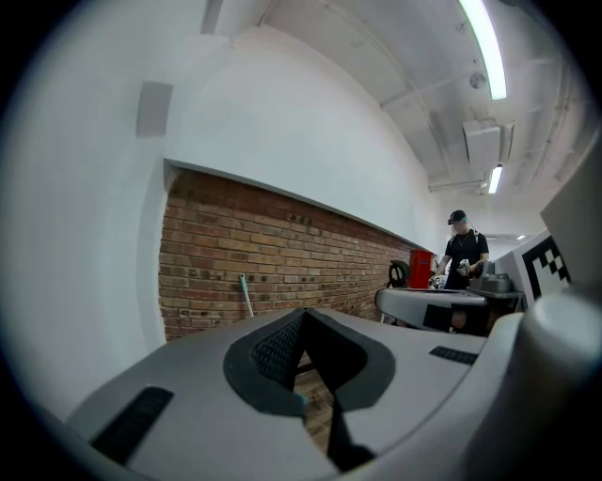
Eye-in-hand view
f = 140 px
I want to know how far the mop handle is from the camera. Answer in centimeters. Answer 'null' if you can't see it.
72.9

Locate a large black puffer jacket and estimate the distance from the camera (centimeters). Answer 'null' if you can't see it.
null

